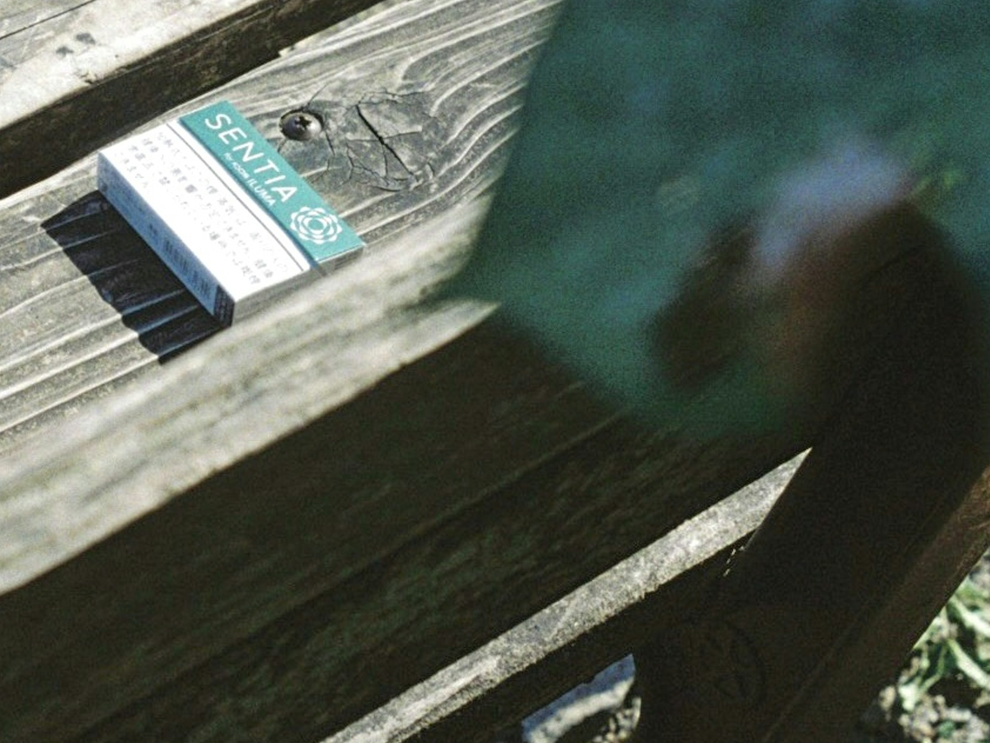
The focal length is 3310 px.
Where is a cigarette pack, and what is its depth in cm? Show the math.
Pixel: (222, 208)
Endpoints: (111, 144), (319, 266)
Apparent size = sqrt((319 - 111)^2 + (266 - 144)^2) = 241 px
Physical size ≈ 7.0 cm
Distance = focal length * physical size / apparent size = 3310 * 7.0 / 241 = 96.1 cm
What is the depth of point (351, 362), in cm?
67.7
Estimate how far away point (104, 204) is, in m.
0.985
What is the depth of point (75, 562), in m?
0.677
